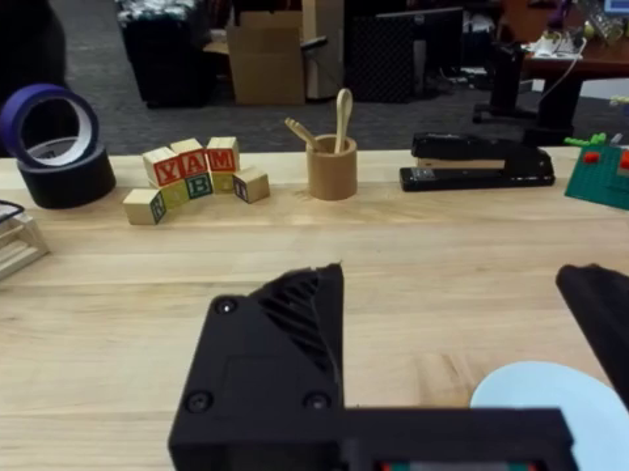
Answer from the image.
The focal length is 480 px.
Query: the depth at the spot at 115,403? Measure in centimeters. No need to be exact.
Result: Approx. 35cm.
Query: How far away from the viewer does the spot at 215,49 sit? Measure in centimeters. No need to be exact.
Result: Approx. 316cm.
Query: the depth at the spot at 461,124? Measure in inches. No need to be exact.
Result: Approx. 111in.
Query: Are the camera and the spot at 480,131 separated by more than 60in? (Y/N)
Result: Y.
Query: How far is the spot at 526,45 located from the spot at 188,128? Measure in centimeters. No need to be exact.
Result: Approx. 211cm.
